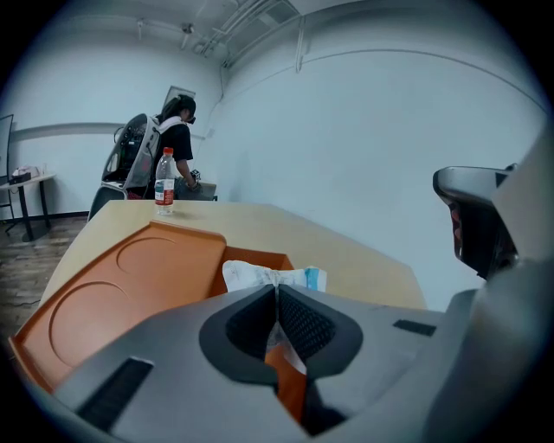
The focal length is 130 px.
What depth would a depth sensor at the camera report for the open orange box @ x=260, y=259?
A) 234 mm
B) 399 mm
A)
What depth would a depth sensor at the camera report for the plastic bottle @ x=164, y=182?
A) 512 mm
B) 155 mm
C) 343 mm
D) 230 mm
C)
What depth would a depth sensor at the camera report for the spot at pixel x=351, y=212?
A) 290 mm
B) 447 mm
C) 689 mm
C)
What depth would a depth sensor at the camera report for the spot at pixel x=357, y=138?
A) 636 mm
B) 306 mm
A)
